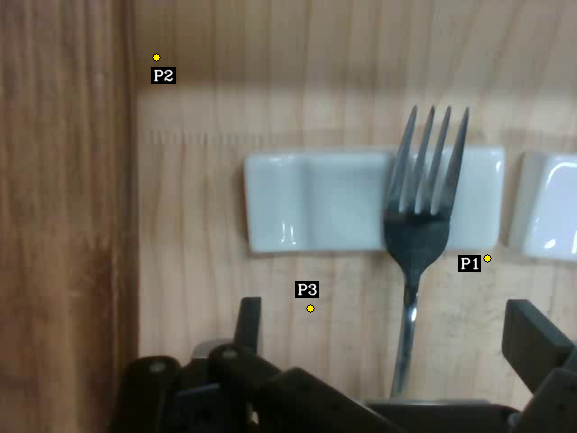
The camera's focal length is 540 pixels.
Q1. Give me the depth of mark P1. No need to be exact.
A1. About 10 in from the camera.

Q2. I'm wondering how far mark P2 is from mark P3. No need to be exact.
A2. About 5 in, straight-line.

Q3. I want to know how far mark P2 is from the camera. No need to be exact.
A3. It's about 10 in away.

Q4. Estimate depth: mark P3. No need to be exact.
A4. It's 10 in away.

